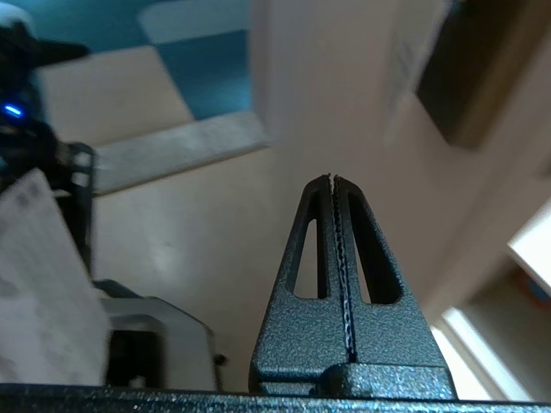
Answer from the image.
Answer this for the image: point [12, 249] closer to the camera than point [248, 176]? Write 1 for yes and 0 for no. 1
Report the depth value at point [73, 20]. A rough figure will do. 213 cm
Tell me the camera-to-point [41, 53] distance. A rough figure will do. 50 cm
